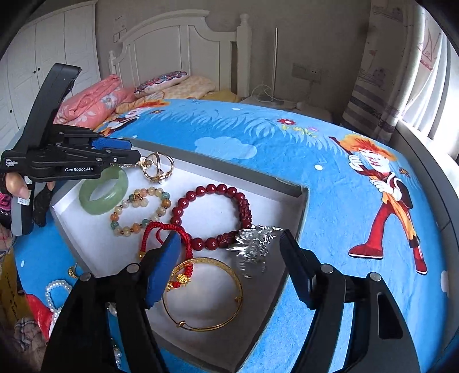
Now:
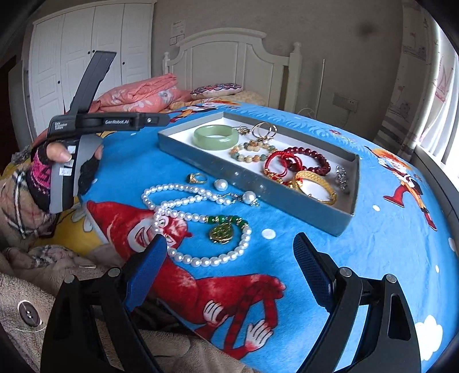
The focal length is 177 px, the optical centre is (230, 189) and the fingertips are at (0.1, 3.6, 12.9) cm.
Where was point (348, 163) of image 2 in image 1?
[291, 199]
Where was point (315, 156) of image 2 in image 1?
[233, 196]
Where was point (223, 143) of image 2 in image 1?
[106, 201]
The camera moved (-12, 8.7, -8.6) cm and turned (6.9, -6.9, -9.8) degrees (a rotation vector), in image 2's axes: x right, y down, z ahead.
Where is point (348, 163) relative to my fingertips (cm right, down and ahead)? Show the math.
Same point in image 1: (291, 199)
Lens distortion: too large to triangulate
Estimated depth ≈ 24.9 cm
Right of the camera ≈ 19.8 cm
Down from the camera ≈ -4.4 cm
From the fingertips = (right, down, depth) − fingertips = (19.8, -4.4, 24.9) − (0.1, 3.6, 12.9) = (19.7, -8.0, 12.0) cm
Between the fingers? no
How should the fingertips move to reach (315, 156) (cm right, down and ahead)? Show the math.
Same point in image 1: (233, 196)
Lens distortion: too large to triangulate
Estimated depth ≈ 26.9 cm
Right of the camera ≈ 14.1 cm
Down from the camera ≈ -5.5 cm
From the fingertips = (right, down, depth) − fingertips = (14.1, -5.5, 26.9) − (0.1, 3.6, 12.9) = (14.0, -9.1, 14.0) cm
Between the fingers? no
